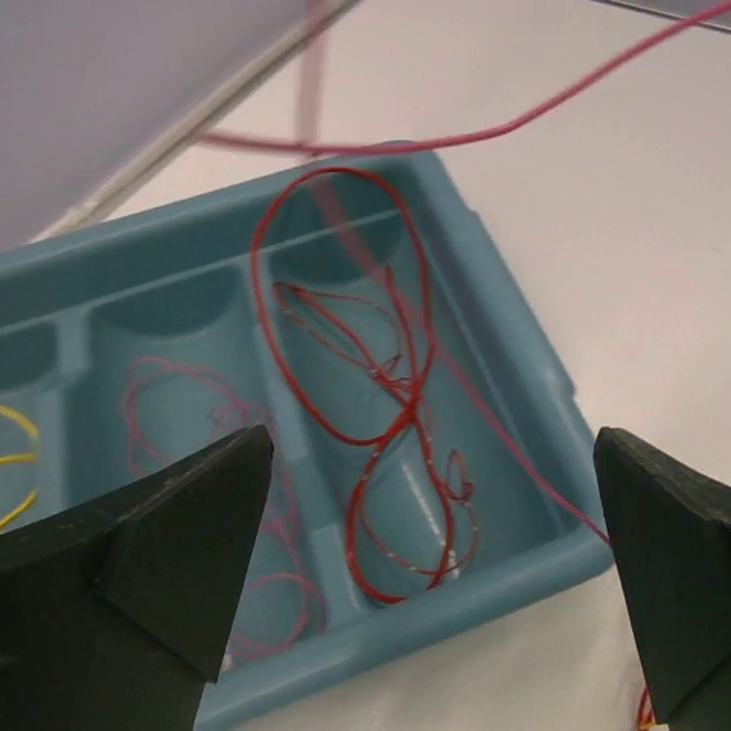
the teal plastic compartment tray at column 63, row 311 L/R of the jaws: left
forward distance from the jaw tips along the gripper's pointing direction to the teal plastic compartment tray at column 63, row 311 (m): 0.192
